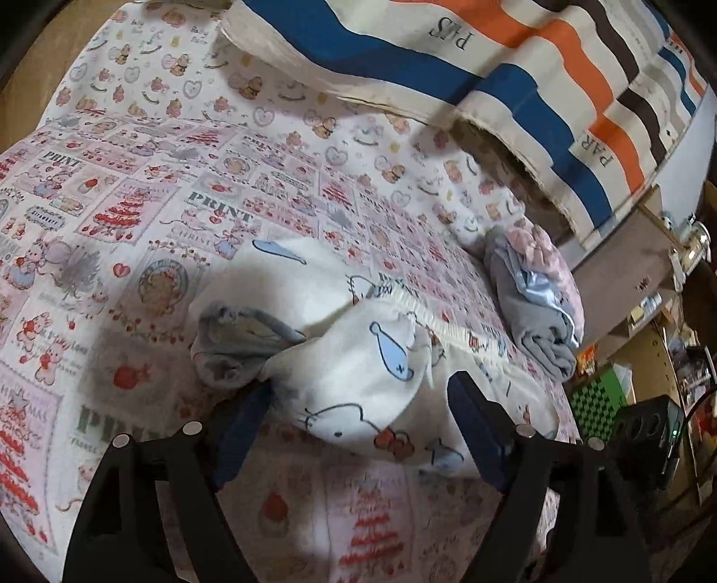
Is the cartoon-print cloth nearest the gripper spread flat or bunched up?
It is bunched up.
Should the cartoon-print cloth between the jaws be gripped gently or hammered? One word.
Gently
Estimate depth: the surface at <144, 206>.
about 13.4 cm
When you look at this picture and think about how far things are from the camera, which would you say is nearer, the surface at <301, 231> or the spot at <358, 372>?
the spot at <358, 372>
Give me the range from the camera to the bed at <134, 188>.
about 13.9 cm
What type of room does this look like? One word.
Bedroom
